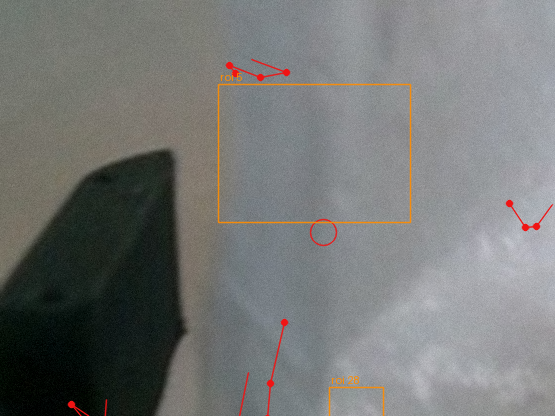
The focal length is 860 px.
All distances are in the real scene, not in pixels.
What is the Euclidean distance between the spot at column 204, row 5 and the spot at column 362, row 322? 72 millimetres
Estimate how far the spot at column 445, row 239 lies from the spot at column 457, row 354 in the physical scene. 17 millimetres
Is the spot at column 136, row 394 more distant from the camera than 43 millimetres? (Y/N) Y
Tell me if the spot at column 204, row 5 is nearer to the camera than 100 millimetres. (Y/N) N
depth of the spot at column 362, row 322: 130 millimetres
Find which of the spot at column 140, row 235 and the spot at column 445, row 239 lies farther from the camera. the spot at column 445, row 239
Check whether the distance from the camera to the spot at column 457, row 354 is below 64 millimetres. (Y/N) N
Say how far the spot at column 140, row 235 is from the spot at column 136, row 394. 15 millimetres
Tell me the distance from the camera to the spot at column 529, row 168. 143 millimetres
